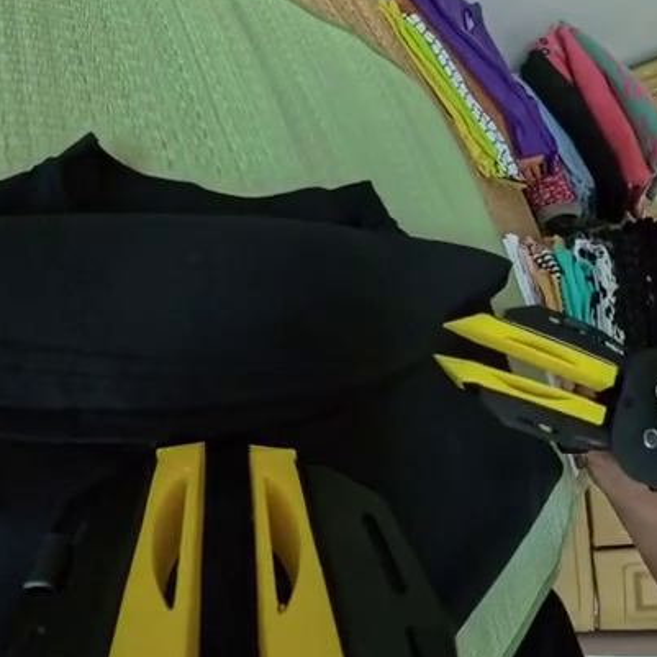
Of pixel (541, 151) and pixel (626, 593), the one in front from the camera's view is pixel (541, 151).
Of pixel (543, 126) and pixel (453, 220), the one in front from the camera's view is pixel (453, 220).
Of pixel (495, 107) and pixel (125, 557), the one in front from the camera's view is pixel (125, 557).
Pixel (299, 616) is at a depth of 0.07 m.
